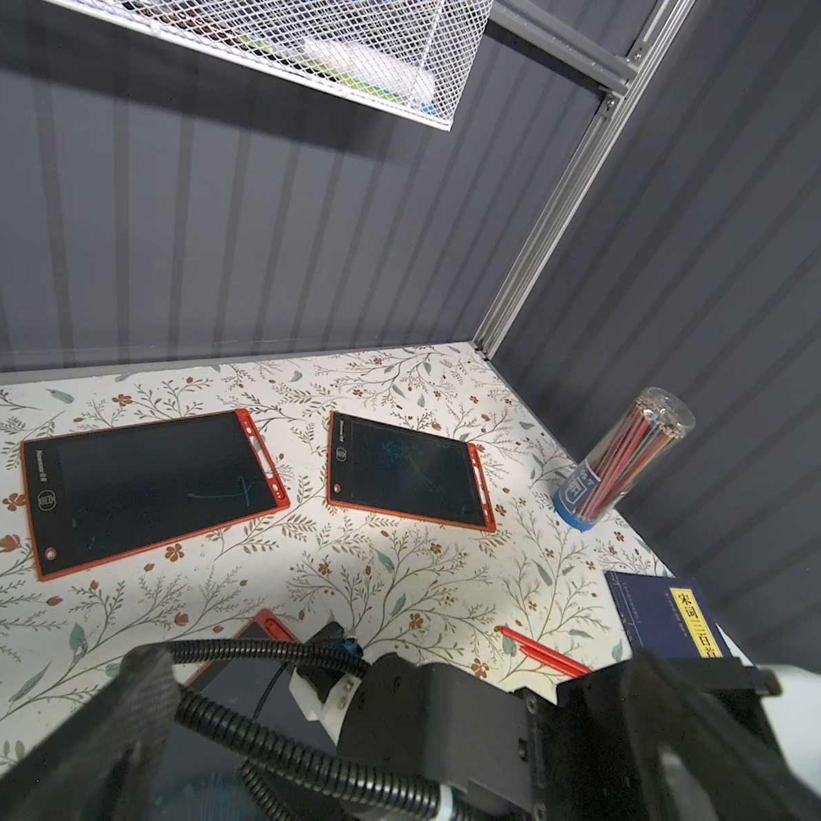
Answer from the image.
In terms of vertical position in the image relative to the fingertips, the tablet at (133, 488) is further up.
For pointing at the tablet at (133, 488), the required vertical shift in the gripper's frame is down.
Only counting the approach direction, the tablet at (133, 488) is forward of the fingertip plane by 0.307 m.
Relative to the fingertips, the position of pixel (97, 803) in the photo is lower.
